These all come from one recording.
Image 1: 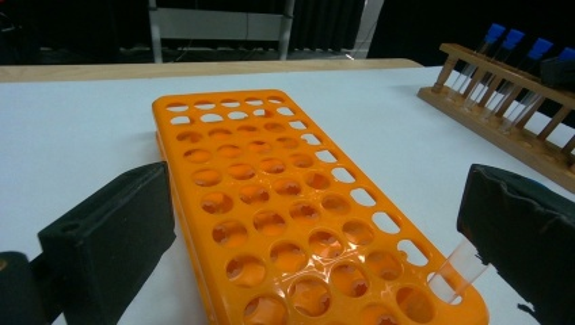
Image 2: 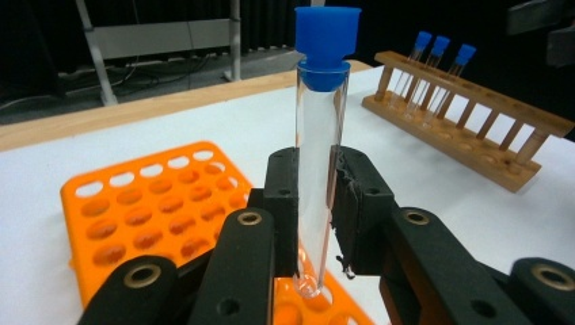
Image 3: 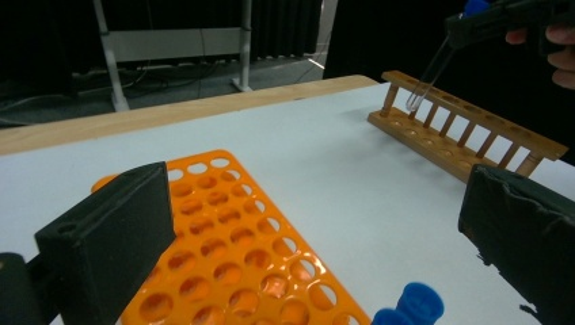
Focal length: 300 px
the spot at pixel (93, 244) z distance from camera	5.6 cm.
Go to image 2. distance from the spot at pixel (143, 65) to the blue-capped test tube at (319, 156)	227.4 cm.
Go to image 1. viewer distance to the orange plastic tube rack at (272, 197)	17.7 cm.
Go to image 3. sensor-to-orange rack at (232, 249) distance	20.7 cm.
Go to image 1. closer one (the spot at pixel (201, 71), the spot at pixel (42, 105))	The spot at pixel (42, 105).
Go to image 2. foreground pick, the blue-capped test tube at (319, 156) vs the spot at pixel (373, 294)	The blue-capped test tube at (319, 156).
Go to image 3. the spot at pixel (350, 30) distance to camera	138.5 cm.
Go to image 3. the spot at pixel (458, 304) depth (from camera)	24.9 cm.
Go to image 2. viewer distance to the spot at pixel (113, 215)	20.0 cm.
